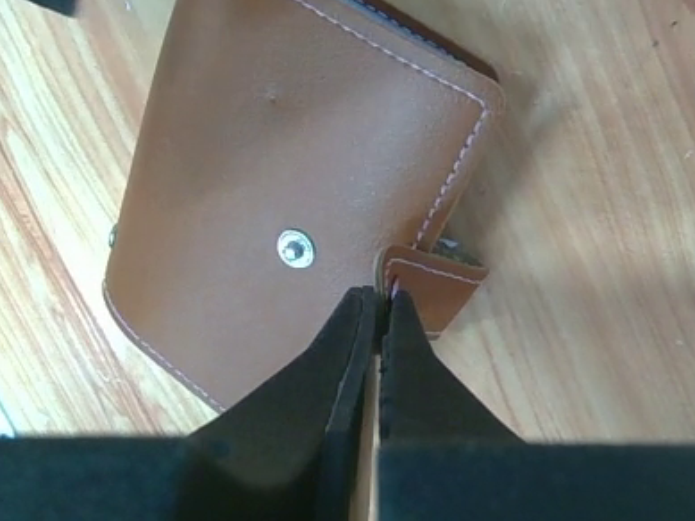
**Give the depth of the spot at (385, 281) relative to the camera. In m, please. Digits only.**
0.154

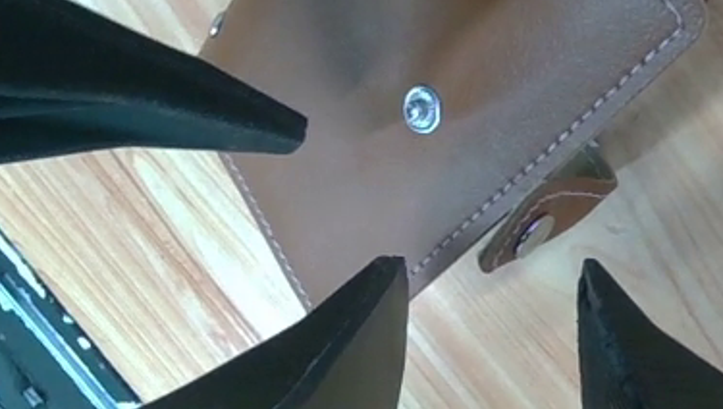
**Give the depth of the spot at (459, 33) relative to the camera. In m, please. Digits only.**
0.145

